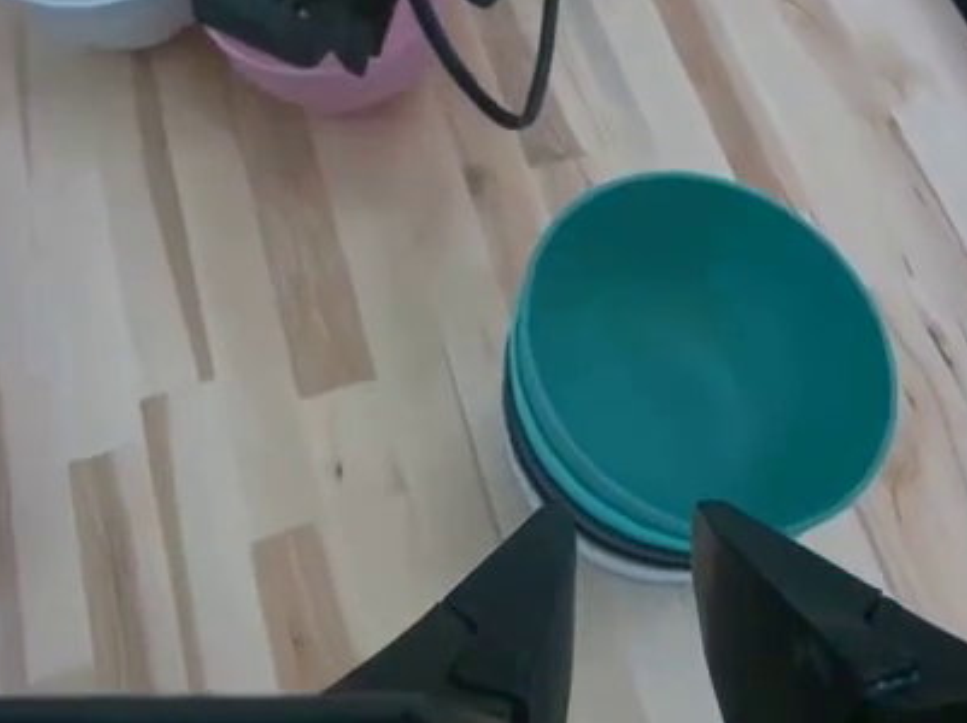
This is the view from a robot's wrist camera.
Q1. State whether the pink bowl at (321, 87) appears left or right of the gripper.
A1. left

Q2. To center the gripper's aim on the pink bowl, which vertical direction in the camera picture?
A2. up

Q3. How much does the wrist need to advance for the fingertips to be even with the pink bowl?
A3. approx. 417 mm

